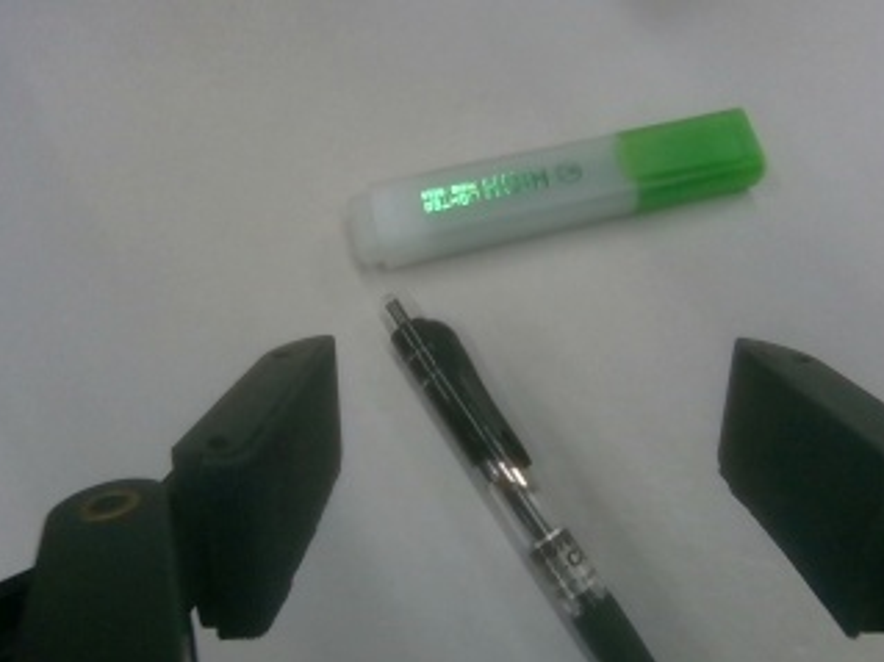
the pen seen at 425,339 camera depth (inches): 6
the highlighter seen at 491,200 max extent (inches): 5
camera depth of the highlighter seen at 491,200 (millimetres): 170
